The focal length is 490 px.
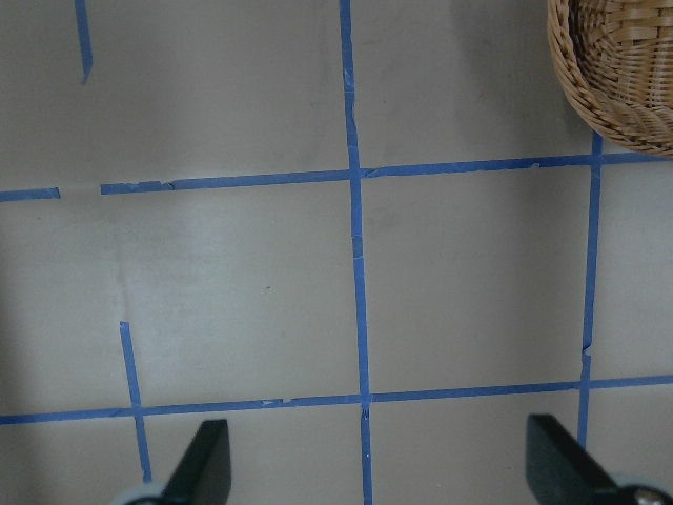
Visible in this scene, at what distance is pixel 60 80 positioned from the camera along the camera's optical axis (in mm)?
456

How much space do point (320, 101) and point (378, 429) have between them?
1.140ft

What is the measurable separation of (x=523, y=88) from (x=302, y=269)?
27.4 cm

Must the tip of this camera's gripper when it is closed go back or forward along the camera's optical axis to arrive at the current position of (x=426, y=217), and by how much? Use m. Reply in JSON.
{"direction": "forward", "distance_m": 0.325}

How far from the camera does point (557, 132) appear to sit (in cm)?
46.9

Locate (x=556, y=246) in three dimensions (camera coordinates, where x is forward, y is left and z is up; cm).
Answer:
(49.2, -22.0, 0.6)

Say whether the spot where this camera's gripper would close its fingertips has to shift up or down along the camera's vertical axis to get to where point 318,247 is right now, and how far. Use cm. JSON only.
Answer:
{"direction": "up", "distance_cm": 6.2}

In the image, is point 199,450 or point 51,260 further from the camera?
point 51,260

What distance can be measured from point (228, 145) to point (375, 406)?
0.310m

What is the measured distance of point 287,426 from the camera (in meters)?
0.530

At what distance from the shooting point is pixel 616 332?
0.512 m

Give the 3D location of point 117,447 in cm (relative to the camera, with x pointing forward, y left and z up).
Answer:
(53.4, 24.2, -21.3)

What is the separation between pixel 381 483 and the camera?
0.545m

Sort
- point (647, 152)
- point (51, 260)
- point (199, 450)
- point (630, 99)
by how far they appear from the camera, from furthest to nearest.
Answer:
1. point (51, 260)
2. point (630, 99)
3. point (647, 152)
4. point (199, 450)

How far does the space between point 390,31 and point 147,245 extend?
0.311m

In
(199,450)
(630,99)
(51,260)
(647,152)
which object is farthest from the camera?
(51,260)

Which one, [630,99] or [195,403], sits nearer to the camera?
[630,99]

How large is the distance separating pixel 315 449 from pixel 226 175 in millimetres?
309

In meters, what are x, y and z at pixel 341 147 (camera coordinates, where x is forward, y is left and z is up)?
(0.470, -0.002, 0.101)

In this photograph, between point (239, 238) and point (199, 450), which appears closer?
point (199, 450)

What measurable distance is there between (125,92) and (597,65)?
1.433 feet

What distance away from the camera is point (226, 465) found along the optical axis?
142 millimetres

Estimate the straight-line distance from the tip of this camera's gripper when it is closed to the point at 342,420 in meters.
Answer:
0.389

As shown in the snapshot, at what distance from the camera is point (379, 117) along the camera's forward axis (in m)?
0.465

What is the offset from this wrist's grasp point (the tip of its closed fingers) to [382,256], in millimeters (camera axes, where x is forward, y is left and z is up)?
(332, -32, 54)

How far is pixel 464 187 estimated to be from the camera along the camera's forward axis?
1.572 feet

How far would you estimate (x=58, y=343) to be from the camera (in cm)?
50.9
